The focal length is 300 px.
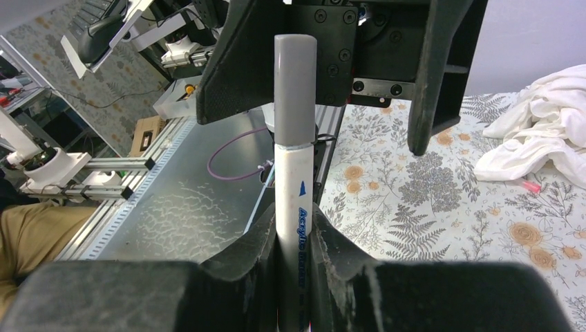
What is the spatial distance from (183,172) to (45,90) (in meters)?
1.697

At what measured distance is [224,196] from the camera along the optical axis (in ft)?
2.244

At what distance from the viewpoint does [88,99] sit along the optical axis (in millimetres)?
1999

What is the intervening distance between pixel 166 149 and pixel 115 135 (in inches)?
61.84

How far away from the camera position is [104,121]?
208.5cm

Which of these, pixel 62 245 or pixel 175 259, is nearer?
pixel 175 259

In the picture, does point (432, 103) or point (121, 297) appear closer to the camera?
point (121, 297)

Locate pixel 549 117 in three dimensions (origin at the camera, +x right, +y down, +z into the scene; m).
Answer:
(0.432, -0.089, 0.502)

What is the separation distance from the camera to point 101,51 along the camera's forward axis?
498 mm

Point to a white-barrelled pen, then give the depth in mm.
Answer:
(293, 200), 94 mm

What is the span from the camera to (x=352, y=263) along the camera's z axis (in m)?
0.073

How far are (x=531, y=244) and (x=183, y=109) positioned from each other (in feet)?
3.171

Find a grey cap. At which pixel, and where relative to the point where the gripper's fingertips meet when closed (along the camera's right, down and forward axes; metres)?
(295, 90), offset (0.001, -0.040, -0.066)

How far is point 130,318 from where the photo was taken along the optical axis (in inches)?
1.19

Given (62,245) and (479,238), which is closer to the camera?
(479,238)

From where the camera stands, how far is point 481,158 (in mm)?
553

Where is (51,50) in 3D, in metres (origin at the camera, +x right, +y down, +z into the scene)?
(-1.502, -0.728, 1.815)

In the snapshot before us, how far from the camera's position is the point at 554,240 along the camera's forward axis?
0.433 m
